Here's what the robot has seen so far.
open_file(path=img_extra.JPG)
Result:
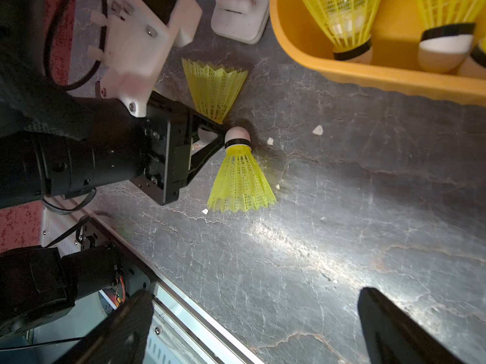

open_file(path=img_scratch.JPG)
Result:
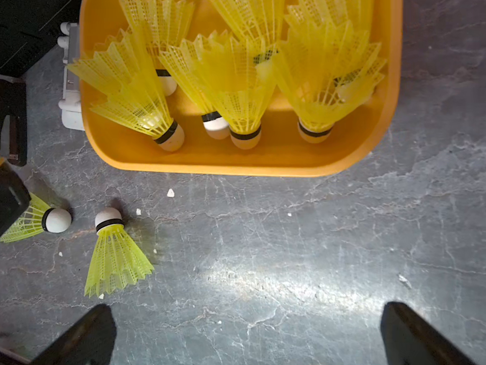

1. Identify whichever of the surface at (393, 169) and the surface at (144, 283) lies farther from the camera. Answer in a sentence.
Of the two, the surface at (393, 169) and the surface at (144, 283), the farther is the surface at (144, 283).
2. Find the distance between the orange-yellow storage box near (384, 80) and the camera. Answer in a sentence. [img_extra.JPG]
The distance from the camera to the orange-yellow storage box near (384, 80) is 11.1 cm.
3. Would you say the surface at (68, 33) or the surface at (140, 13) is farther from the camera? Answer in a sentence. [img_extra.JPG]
Of the surface at (68, 33) and the surface at (140, 13), the more distant from the viewpoint is the surface at (68, 33).
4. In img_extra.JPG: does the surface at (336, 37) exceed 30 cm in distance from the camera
no
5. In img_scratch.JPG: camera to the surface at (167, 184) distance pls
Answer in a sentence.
Relative to the camera, the surface at (167, 184) sits at a depth of 29.8 cm.
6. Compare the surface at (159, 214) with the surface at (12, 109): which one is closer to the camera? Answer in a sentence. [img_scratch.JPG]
For the surface at (159, 214) versus the surface at (12, 109), closer to the camera is the surface at (159, 214).
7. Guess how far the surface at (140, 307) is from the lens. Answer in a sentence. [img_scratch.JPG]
The surface at (140, 307) has a depth from the camera of 32.9 cm.
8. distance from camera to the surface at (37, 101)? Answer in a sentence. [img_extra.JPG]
The z-distance from the camera to the surface at (37, 101) is 9.3 cm.
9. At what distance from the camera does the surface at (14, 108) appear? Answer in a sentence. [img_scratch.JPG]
The camera sees the surface at (14, 108) at a depth of 36.5 cm.
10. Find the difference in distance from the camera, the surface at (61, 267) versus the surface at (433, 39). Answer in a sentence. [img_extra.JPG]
With the surface at (433, 39) set to zero depth, the surface at (61, 267) sits at 18.2 cm.
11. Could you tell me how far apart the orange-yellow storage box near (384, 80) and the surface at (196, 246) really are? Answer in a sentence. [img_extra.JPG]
The distance of the orange-yellow storage box near (384, 80) from the surface at (196, 246) is about 25.5 cm.
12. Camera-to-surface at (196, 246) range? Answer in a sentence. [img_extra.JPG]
The distance between the camera and the surface at (196, 246) comes out to 28.5 cm.
